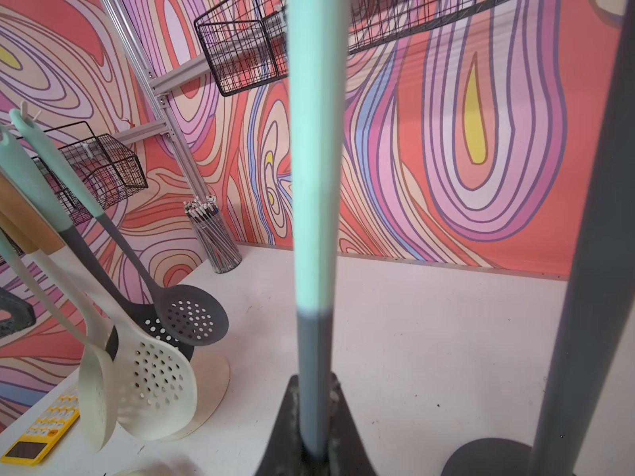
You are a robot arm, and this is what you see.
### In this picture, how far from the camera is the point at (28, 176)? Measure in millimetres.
241 mm.

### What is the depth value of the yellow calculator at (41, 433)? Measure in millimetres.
436 mm.

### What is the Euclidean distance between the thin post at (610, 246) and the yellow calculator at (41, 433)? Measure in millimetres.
730 mm.

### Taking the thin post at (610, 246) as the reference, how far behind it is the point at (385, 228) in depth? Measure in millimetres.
504 mm.

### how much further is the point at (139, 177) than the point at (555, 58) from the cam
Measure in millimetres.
236 mm.

